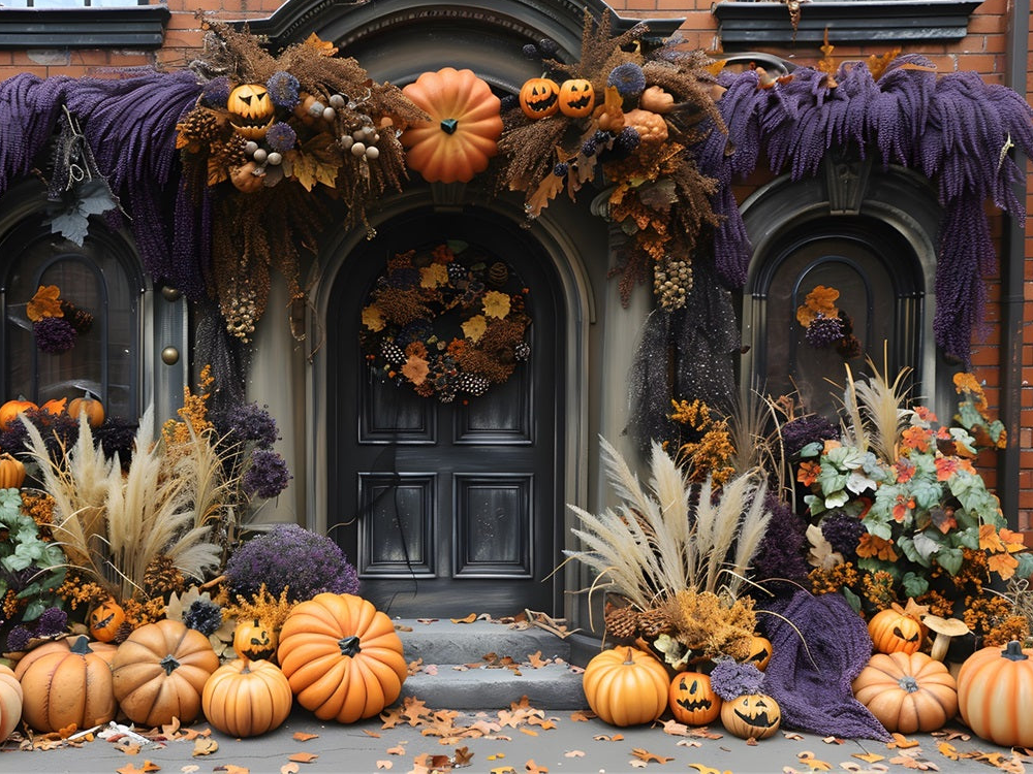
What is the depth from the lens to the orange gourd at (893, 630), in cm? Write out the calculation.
Opposite edges: (868, 630), (925, 630)
Physical span across the line of sight ≈ 30.7 cm
Apparent span = 925 - 868 = 57 px
Focal length ≈ 880 px
Distance = focal length · physical span / apparent span = 880 · 30.7 / 57 = 474.0 cm
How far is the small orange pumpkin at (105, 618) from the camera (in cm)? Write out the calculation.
Opposite edges: (116, 601), (94, 639)
Physical span across the line of sight ≈ 23.1 cm
Apparent span = √((116 - 94)² + (639 - 601)²) = 44 px
Distance = focal length · physical span / apparent span = 880 · 23.1 / 44 = 462.0 cm
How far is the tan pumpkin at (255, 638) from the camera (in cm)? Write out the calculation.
Opposite edges: (233, 640), (277, 640)
Physical span across the line of sight ≈ 23.1 cm
Apparent span = 277 - 233 = 44 px
Distance = focal length · physical span / apparent span = 880 · 23.1 / 44 = 462.0 cm
